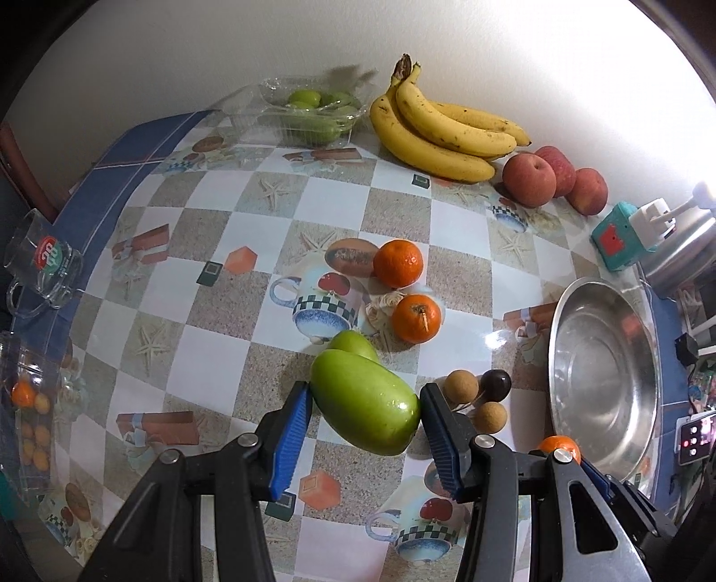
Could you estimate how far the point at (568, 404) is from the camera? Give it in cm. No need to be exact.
21
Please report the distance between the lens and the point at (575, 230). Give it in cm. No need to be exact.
30
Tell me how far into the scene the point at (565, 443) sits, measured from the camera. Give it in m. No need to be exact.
0.13
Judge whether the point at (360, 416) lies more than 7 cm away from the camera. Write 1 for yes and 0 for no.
1
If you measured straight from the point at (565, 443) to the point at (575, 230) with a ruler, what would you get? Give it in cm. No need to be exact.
32
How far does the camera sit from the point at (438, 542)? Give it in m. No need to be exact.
0.16
